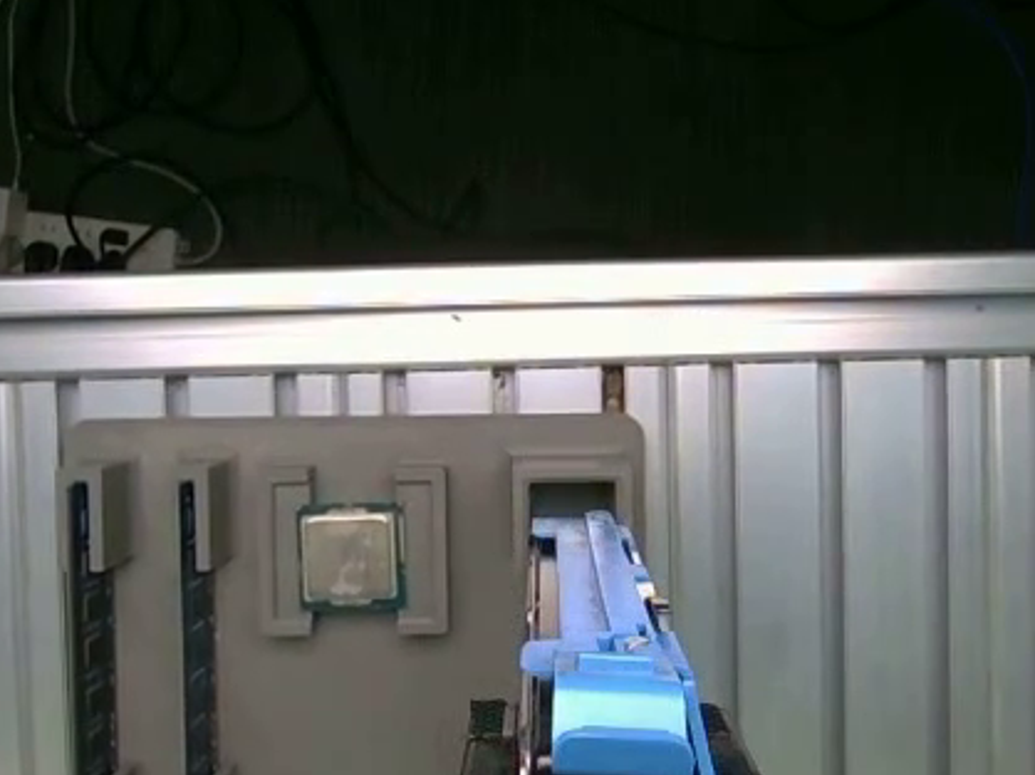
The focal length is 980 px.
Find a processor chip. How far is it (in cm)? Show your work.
Pixel: (355, 558)
Edges: (350, 506), (354, 608)
Size in the image = sqrt((354 - 350)^2 + (608 - 506)^2) = 102 px
True size: about 3.5 cm
Distance from the camera = focal length * true size / size in the image = 980 * 3.5 / 102 = 33.6 cm
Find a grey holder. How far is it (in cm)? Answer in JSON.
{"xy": [454, 466], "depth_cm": 35.0}
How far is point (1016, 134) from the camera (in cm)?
122.5
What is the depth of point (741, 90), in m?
1.21
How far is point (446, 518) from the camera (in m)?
0.35
